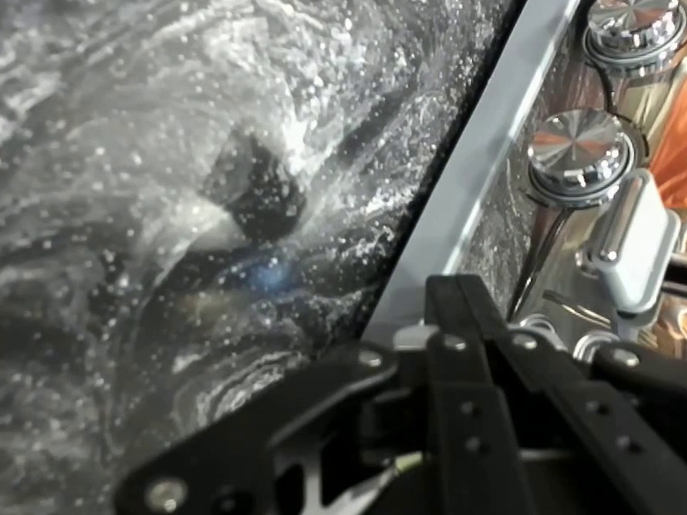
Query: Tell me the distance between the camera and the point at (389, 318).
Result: 7.7 inches
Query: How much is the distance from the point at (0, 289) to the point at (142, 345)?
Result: 1.4 inches
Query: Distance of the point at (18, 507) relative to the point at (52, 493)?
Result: 0.3 inches
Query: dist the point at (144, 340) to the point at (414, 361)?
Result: 2.6 inches
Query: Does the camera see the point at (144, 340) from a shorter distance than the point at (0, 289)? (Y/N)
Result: N
